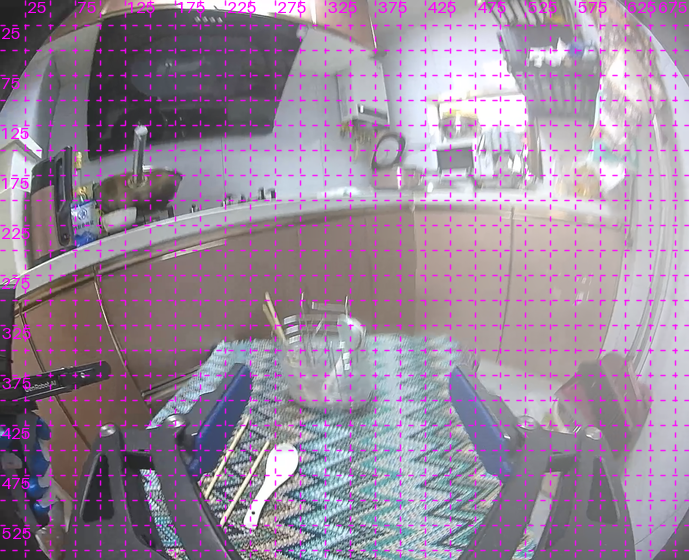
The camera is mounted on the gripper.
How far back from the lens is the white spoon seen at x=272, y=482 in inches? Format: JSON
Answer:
{"estimate_in": 10.4}
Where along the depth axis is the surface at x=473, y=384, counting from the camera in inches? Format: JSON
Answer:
{"estimate_in": 3.6}
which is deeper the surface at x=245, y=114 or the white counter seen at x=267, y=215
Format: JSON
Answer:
{"estimate": "surface at x=245, y=114"}
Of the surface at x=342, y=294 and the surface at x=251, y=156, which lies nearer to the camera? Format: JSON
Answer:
{"estimate": "surface at x=342, y=294"}
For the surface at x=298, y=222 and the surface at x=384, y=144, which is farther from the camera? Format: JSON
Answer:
{"estimate": "surface at x=384, y=144"}
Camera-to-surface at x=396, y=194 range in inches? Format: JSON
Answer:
{"estimate_in": 40.2}
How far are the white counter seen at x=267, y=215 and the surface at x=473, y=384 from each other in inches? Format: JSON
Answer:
{"estimate_in": 26.5}
